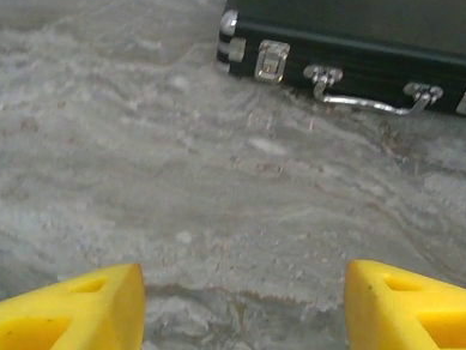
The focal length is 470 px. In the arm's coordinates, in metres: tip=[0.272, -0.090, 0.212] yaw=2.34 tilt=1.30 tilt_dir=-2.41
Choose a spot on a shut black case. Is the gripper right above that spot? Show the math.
Shut black case: pixel (374, 43)
Spot straight below the gripper: below the image
Error right in the image ≈ 0.137 m
Error up in the image ≈ 0.311 m
Image right, in the arm's axes = (cos(yaw), sin(yaw)) = (cos(2.34), sin(2.34)) = (-0.696, 0.718)
Image up, in the arm's axes = (-sin(yaw), cos(yaw)) = (-0.718, -0.696)
Move = error right × image right + error up × image up = 0.137 × (-0.696, 0.718) + 0.311 × (-0.718, -0.696) = (-0.319, -0.118) m
Target = tip + move = (0.272, -0.090) + (-0.319, -0.118) = (-0.047, -0.208) m
Length of the move = √((-0.319)² + (-0.118)²) = 0.340 m
Lined up (within 0.02 m)? 0.340 ≥ 0.02, so no
